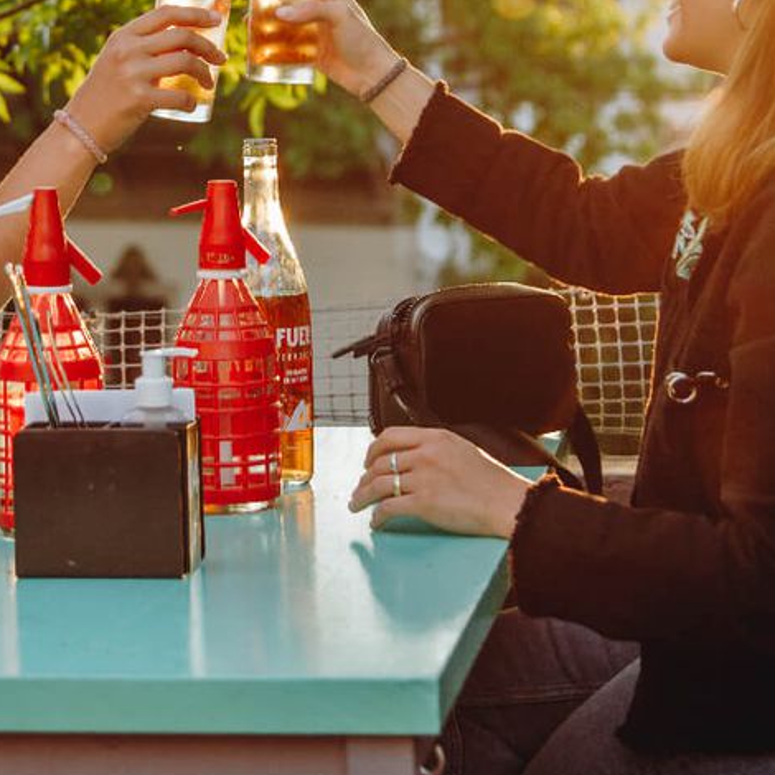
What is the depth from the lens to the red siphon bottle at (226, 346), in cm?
186.6
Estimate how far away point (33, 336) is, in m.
1.66
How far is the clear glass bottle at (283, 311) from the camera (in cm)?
203.7
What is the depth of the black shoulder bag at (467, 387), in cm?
231.4
